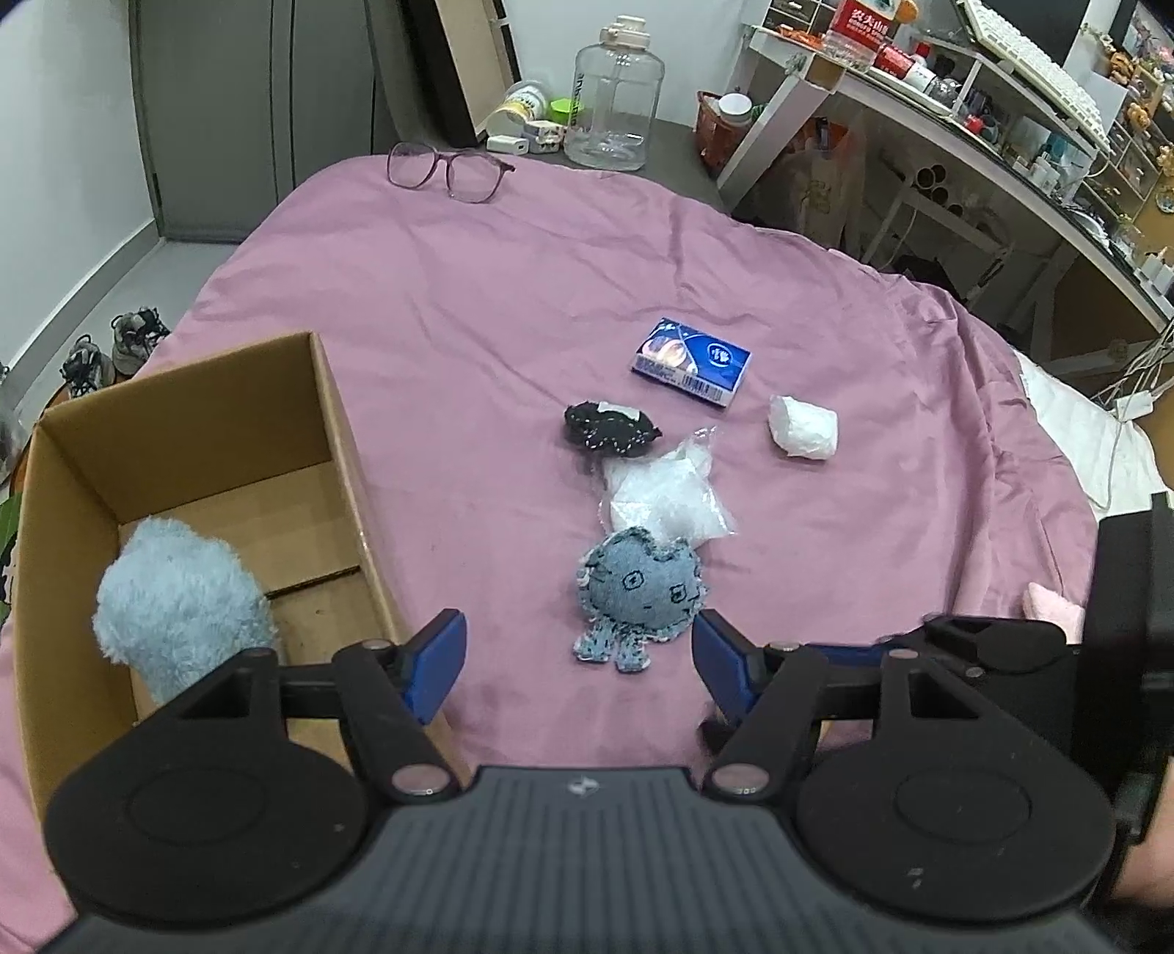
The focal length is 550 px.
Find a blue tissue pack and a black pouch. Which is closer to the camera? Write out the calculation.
Blue tissue pack: pixel (692, 362), depth ≈ 36.0 cm
Black pouch: pixel (610, 428), depth ≈ 30.3 cm
Compare the depths: 30.3 < 36.0
Closer: black pouch
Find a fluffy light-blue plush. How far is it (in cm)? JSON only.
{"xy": [177, 602], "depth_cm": 15.5}
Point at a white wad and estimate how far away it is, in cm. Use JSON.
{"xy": [804, 428], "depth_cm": 32.5}
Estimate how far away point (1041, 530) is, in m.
0.361
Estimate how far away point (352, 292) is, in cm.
36.5
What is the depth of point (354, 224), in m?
0.407
